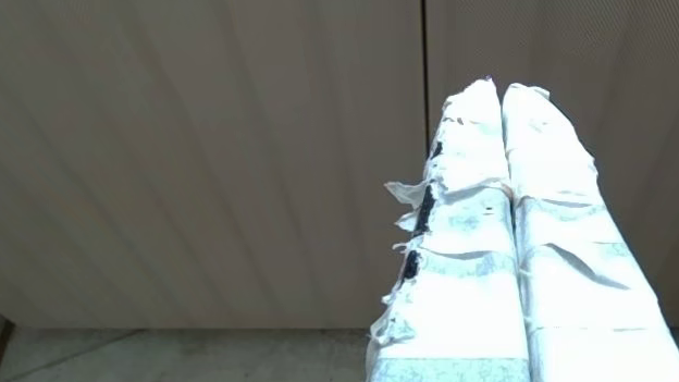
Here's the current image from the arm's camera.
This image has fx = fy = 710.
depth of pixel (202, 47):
14.9 inches
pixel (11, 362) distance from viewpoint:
32.7 inches
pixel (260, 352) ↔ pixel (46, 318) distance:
8.5 inches
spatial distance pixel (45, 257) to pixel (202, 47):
12.9 inches
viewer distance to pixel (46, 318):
30.1 inches
